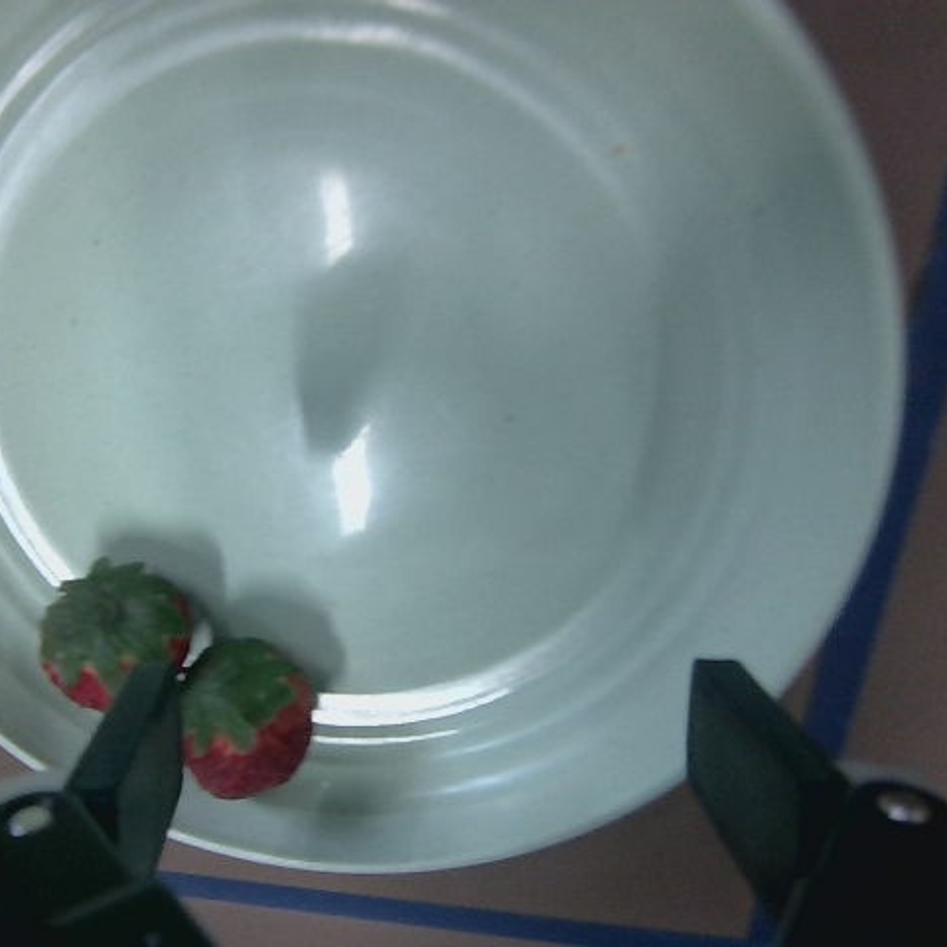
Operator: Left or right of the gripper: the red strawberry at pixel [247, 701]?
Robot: left
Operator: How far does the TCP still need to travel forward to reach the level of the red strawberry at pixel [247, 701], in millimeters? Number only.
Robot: 31
